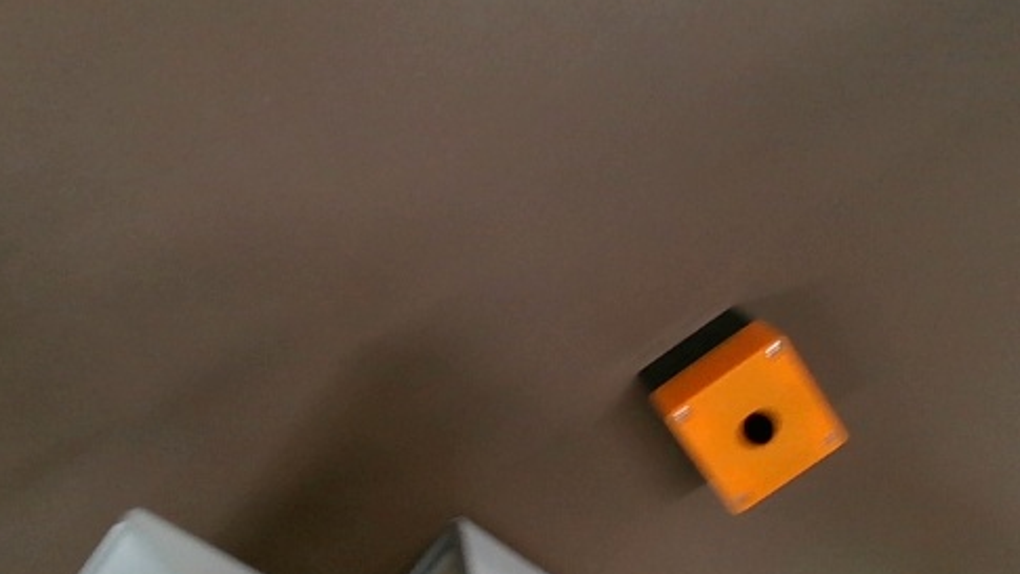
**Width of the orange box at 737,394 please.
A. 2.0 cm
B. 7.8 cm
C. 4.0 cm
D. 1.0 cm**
B

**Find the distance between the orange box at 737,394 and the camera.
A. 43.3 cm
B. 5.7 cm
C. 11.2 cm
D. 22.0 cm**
A

